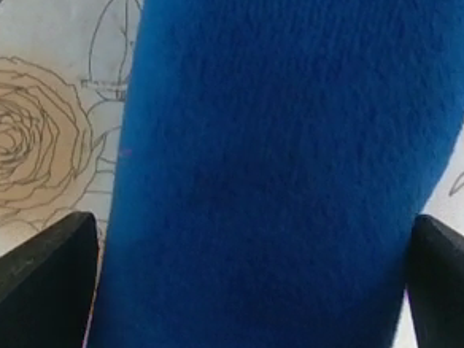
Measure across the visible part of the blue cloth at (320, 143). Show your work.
True size ≈ 5.6 cm
Edges: (130, 97), (442, 173)
Apparent size = √((442 - 130)² + (173 - 97)²) = 321 px
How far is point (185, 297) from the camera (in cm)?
11.9
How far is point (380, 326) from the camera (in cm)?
12.7
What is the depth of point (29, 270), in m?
0.107
